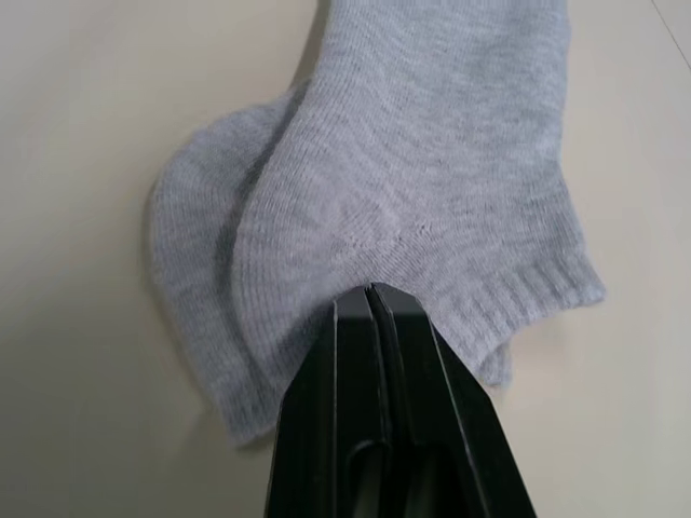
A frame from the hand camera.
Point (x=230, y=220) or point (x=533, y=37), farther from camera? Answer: point (x=533, y=37)
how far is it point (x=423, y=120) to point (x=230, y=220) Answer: 0.059 metres
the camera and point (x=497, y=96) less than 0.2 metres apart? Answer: yes
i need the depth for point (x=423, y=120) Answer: 0.113 metres
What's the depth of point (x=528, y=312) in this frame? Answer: 0.106 metres
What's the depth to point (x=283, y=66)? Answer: 0.115 metres
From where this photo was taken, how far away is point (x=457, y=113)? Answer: 0.117 metres
